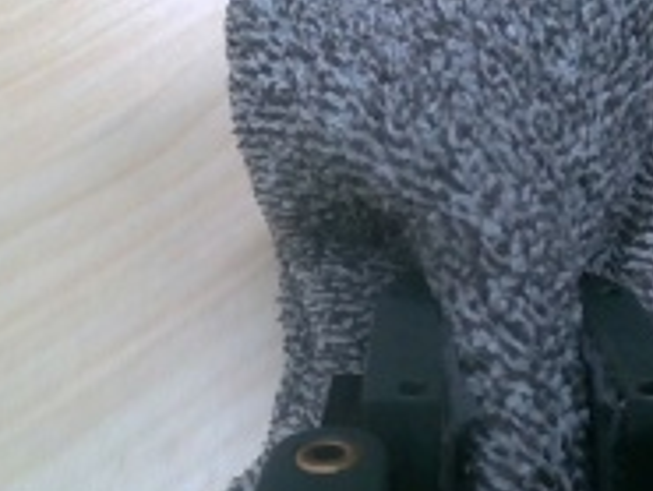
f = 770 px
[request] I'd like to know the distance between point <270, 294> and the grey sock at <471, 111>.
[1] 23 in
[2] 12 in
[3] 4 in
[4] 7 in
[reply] [3] 4 in
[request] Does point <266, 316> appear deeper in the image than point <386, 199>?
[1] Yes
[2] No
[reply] [1] Yes
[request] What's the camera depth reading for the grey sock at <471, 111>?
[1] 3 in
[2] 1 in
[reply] [1] 3 in
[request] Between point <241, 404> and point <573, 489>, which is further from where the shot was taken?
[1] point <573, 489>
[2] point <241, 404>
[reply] [2] point <241, 404>
